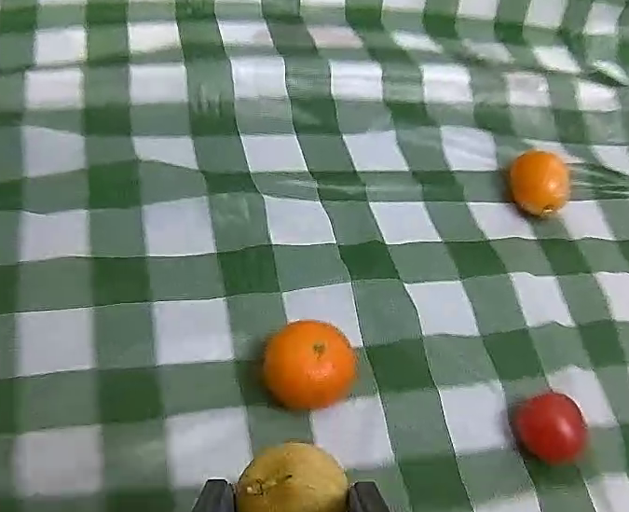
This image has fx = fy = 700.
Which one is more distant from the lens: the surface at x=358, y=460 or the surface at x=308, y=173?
The surface at x=308, y=173
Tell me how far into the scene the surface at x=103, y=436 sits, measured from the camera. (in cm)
26 cm
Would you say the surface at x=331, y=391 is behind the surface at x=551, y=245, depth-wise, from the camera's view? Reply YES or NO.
NO
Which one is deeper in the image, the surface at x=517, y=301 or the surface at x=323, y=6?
The surface at x=323, y=6
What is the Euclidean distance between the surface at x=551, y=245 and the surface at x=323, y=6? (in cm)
24 cm
